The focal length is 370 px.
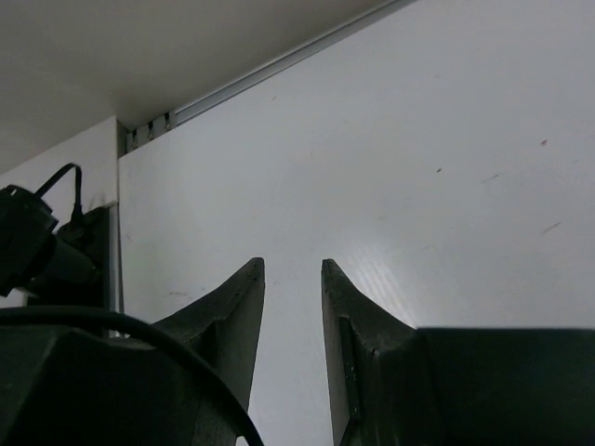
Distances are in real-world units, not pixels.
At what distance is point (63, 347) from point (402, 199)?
0.325 metres

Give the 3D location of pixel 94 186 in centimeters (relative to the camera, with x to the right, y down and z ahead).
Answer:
(-28.6, -4.6, 48.9)

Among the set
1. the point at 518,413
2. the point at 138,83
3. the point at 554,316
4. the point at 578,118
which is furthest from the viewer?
the point at 138,83

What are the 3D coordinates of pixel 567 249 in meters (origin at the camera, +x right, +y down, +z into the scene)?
(0.195, 0.022, 0.269)

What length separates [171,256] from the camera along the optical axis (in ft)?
1.271

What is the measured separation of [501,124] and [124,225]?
429mm

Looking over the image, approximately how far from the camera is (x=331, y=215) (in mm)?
352

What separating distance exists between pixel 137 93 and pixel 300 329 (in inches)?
18.05

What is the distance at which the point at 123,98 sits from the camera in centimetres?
55.5

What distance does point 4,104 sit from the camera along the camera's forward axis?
51.2 cm

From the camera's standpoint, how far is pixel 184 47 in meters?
0.528

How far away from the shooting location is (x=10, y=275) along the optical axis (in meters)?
0.306

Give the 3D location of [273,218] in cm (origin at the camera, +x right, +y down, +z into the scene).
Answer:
(-3.3, -0.1, 37.2)

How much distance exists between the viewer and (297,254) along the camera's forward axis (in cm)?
34.1

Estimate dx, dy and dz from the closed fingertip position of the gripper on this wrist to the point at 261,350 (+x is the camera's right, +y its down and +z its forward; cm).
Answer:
(-3.1, 8.9, 15.2)

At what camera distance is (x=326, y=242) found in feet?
1.107

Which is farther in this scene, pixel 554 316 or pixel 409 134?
pixel 409 134

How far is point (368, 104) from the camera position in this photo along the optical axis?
41.8cm

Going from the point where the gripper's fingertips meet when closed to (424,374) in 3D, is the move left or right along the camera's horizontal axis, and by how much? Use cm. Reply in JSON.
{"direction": "right", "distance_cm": 1.6}

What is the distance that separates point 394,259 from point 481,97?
0.202 meters

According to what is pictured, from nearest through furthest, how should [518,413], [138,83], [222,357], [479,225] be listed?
1. [518,413]
2. [222,357]
3. [479,225]
4. [138,83]

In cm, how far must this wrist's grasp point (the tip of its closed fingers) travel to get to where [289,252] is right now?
19.6

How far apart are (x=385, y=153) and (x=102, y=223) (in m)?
0.341

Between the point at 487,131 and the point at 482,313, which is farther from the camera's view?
the point at 487,131

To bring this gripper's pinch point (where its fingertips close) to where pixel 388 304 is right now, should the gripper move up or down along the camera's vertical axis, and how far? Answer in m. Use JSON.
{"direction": "down", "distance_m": 0.048}

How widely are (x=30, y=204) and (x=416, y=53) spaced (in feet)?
1.436

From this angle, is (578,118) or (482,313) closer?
(482,313)
